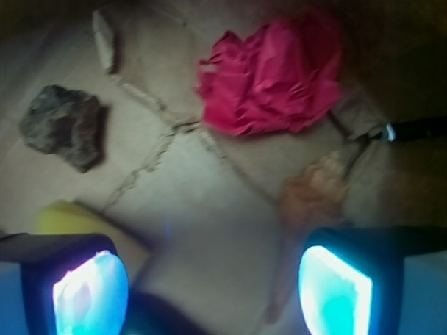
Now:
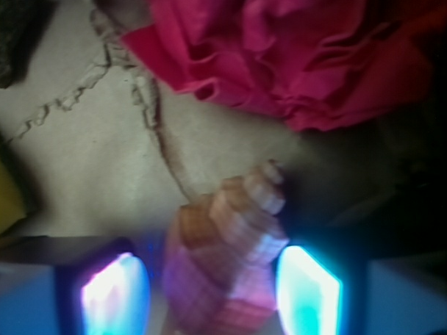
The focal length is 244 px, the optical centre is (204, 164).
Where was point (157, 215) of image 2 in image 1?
[241, 214]
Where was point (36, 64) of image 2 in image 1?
[113, 146]
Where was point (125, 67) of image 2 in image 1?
[184, 129]
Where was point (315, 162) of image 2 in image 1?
[316, 145]
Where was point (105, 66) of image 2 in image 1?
[173, 134]
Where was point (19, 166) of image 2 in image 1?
[123, 225]
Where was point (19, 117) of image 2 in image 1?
[109, 188]
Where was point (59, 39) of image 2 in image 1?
[127, 125]
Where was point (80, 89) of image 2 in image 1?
[158, 154]
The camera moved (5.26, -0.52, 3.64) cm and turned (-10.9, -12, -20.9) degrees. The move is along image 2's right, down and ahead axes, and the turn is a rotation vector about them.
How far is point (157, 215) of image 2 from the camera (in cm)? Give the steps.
Match in image 1: (241, 214)
Lens distortion: small
With the camera's turn undone = (241, 214) rotated by (10.9, 12, 20.9) degrees = (280, 188)
Disparity in x = 280 − 157 = 123 px
Pixels from centre = 280 − 204 = 76 px
Depth = (focal length × move right − pixels from centre × move ahead) / disparity = (244 × 5.26 − 76 × 3.64) / 123 = (1283.44 − 276.64) / 123 = 1006.8 / 123 = 8.2 cm
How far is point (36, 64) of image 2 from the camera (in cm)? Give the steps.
Match in image 1: (113, 146)
Lens distortion: too large to triangulate
Depth ≈ 8.5 cm
